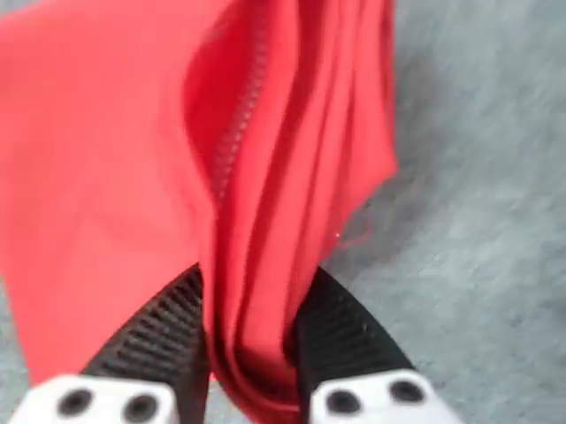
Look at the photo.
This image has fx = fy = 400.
Looking at pixel (386, 281) and pixel (414, 79), the camera sits closer to pixel (414, 79).
Looking at pixel (479, 310) and pixel (536, 36), what sits nearer the lens is pixel (536, 36).
The real-world distance between pixel (536, 36) and pixel (414, 79) is approximately 4.2 cm.
Looking through the camera, pixel (90, 377) is about 7.9 cm away.
